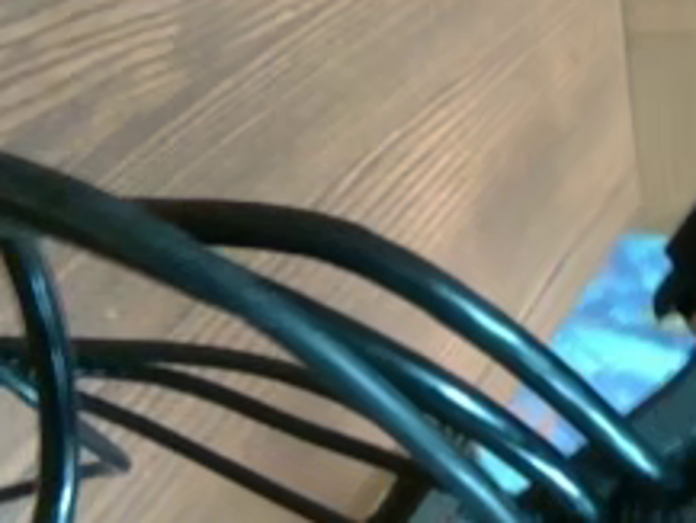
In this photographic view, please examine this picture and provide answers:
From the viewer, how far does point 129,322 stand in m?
0.455

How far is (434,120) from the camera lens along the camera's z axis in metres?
0.647

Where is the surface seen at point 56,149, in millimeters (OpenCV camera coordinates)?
(-109, -43, 414)

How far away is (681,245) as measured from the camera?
199 millimetres

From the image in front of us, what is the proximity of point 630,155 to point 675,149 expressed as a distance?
0.139 feet

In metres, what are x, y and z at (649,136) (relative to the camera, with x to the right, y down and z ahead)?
(0.284, -0.118, 0.952)

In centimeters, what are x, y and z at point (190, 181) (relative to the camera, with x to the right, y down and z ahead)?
(-6.8, -3.6, 47.7)

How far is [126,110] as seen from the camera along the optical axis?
0.440 metres

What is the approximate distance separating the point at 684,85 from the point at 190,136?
22.83 inches

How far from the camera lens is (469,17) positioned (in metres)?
0.673

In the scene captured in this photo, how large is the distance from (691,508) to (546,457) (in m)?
0.022

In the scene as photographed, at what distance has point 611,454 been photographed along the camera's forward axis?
0.410ft

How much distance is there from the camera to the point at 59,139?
414 mm

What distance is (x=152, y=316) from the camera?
465 millimetres

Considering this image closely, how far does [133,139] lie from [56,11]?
63 millimetres

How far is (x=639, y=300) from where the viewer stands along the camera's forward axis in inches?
41.73
